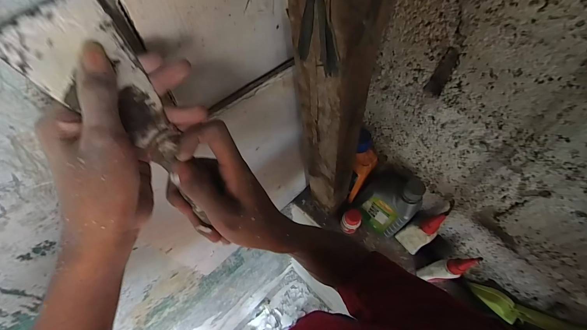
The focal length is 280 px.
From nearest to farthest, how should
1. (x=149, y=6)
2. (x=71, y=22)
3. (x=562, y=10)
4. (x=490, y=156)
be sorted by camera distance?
1. (x=71, y=22)
2. (x=149, y=6)
3. (x=562, y=10)
4. (x=490, y=156)

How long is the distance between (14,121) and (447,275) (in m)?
0.636

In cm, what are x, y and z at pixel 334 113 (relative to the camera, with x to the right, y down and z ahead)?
(4.6, -5.7, 31.5)

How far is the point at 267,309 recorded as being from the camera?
144.4cm

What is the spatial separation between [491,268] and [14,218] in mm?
680

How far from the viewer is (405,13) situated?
337 mm

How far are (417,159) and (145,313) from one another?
572 millimetres

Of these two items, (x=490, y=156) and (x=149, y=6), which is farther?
(x=490, y=156)

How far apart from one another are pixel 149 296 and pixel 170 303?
108 mm

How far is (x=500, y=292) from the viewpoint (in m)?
0.539

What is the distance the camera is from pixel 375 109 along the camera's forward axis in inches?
19.12

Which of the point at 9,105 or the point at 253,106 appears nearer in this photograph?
the point at 9,105

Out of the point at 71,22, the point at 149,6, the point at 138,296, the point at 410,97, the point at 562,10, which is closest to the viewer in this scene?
the point at 71,22

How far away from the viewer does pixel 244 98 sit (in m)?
0.311

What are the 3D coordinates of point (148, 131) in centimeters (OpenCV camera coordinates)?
(-10.7, -2.5, 20.9)

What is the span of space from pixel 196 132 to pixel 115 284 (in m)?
0.132

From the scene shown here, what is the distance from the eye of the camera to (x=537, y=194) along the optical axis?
1.170 feet

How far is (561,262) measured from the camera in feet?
1.294

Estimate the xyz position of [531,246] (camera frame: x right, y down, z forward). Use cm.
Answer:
(35.0, 11.9, 41.7)

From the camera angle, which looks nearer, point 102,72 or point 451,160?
point 102,72

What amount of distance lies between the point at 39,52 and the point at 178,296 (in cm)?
55.6

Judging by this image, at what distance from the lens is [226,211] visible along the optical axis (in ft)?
0.723

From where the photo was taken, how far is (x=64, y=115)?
0.175 metres
